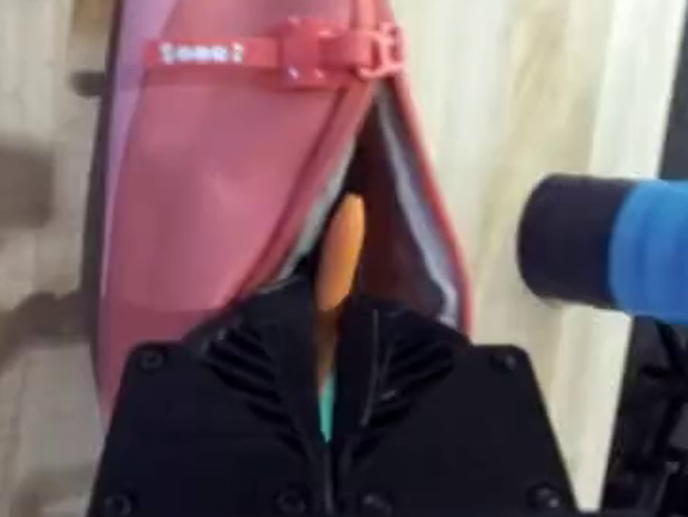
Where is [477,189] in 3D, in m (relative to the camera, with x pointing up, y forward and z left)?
(0.036, 0.370, -0.070)

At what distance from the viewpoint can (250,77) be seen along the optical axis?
18.6 centimetres

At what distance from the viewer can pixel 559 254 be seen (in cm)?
37.9

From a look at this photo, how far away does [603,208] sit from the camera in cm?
36.4

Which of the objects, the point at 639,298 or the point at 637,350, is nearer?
the point at 639,298

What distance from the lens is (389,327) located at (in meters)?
0.169

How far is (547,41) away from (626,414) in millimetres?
2136

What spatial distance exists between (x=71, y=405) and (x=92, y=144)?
3.62 inches

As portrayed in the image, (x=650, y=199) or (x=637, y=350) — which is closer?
(x=650, y=199)

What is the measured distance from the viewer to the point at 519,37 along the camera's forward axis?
1.232ft

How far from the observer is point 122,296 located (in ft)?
0.678

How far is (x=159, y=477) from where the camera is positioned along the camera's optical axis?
0.435ft

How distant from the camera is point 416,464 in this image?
132 millimetres

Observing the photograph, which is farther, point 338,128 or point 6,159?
point 6,159

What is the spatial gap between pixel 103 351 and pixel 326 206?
0.083 meters

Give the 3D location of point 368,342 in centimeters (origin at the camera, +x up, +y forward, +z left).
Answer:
(-2.0, 16.7, -0.6)

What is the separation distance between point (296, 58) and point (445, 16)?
179 millimetres
